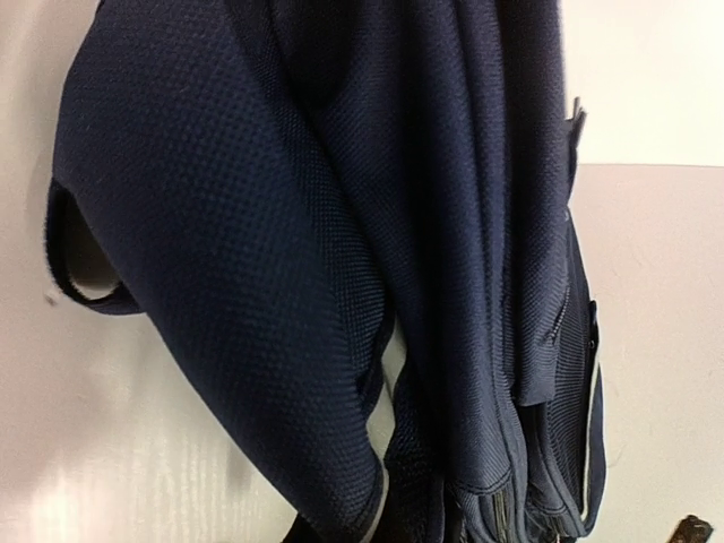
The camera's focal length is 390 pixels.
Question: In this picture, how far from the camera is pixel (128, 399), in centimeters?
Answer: Roughly 10.6 cm from the viewpoint.

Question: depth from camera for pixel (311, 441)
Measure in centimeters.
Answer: 6.2 cm, roughly.

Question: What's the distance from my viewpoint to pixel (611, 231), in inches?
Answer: Roughly 26.3 in.

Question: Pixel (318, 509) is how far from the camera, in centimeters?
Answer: 6.2 cm from the camera.

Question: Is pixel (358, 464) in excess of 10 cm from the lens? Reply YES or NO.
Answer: NO.

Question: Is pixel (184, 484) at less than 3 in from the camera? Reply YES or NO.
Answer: NO.

